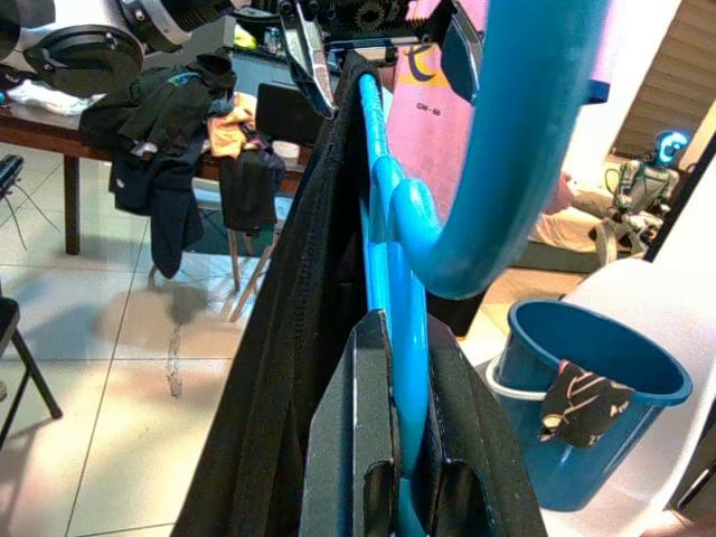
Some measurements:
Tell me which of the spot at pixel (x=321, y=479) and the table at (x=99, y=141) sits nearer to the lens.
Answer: Closer: the spot at pixel (x=321, y=479)
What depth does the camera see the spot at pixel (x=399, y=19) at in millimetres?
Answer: I'd estimate 241 millimetres.
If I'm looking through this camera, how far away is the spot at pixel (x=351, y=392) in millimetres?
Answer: Somewhere near 74 millimetres.
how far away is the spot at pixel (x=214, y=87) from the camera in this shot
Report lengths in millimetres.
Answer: About 1174 millimetres.
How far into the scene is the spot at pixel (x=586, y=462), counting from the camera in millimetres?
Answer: Estimated at 608 millimetres.
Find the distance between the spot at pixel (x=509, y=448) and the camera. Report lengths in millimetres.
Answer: Roughly 67 millimetres.
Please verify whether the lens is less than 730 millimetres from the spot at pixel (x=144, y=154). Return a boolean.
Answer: false
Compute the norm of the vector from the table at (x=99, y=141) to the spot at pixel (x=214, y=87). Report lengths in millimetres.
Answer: About 314 millimetres apart.
